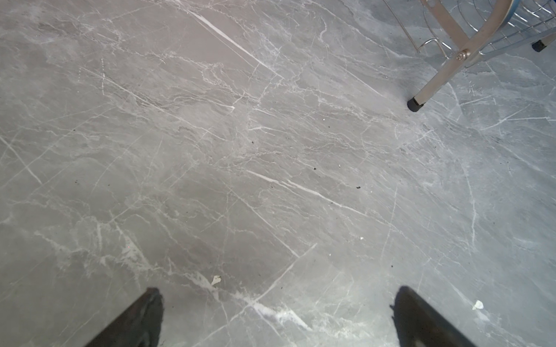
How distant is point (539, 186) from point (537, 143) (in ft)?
0.213

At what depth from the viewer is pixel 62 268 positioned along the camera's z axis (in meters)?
0.186

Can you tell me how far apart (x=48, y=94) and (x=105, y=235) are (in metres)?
0.134

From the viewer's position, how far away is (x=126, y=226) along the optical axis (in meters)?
0.203

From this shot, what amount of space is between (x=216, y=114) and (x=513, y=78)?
44.7 centimetres

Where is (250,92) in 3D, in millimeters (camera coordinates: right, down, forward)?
(-30, -83, 265)

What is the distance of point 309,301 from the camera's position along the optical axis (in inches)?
8.35

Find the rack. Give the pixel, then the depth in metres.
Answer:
[433, 87], 0.269 metres

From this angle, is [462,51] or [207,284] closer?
[207,284]

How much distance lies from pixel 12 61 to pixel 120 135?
0.118 m

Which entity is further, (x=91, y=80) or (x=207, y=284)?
(x=91, y=80)

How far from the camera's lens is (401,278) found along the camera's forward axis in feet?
0.768

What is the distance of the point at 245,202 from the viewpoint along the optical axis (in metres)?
0.227

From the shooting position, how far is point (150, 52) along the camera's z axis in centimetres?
25.5

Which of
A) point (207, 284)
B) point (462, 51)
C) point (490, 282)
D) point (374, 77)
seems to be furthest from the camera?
point (374, 77)

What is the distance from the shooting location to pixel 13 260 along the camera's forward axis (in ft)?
0.597

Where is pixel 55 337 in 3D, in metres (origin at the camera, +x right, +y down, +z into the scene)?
(-0.150, 0.104, 0.174)

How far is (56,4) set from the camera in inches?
9.81
